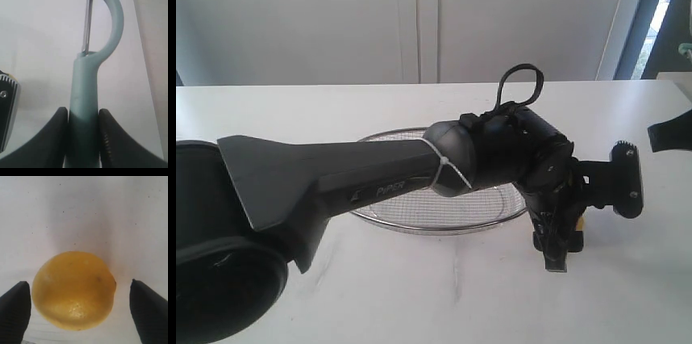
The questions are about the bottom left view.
Operator: Side offset from my fingertips to the yellow lemon at pixel x=74, y=291 in metres? Format: JSON Use signs: + is right.
Robot: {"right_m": -0.004}
Operator: Where is the yellow lemon at pixel x=74, y=291 vertically relative to where my hand is pointing, in the wrist camera image in metres? Format: JSON Use signs: + is down.
Robot: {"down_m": -0.005}
